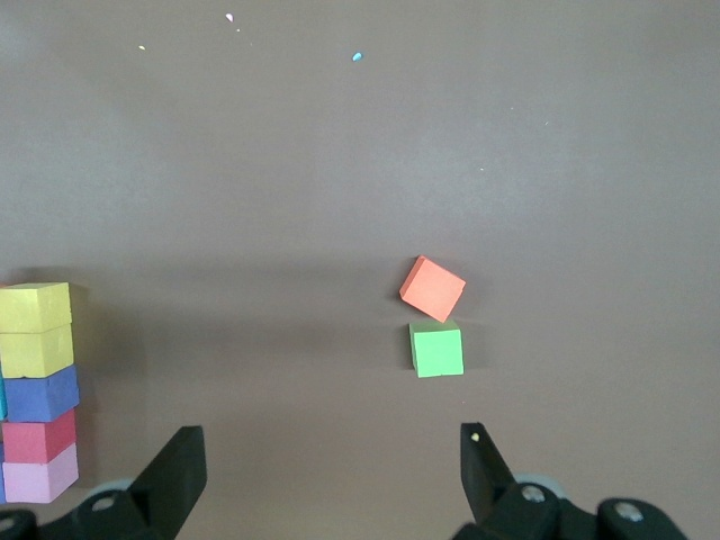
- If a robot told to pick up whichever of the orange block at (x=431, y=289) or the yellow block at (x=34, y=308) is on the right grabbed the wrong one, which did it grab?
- the yellow block
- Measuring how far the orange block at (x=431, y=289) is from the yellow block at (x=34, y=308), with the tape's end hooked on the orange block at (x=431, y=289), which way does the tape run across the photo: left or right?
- left
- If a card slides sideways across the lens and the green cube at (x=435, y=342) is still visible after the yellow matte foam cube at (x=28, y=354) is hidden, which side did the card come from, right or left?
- left
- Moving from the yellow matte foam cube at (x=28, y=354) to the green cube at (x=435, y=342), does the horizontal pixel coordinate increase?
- yes
